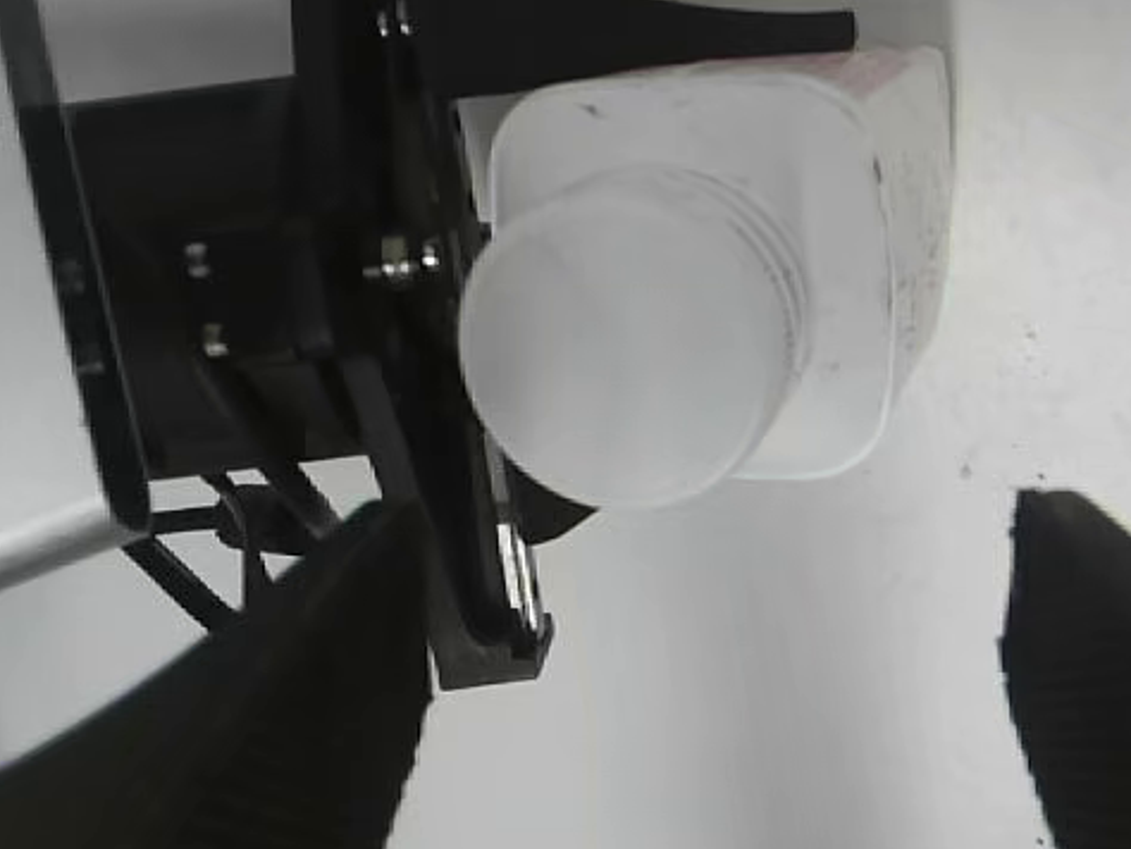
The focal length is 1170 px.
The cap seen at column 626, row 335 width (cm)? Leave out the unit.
4.4
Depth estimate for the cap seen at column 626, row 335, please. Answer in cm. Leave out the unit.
14.3
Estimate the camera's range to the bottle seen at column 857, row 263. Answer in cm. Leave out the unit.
16.1
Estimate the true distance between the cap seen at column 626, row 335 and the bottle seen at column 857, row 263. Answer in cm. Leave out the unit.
3.7
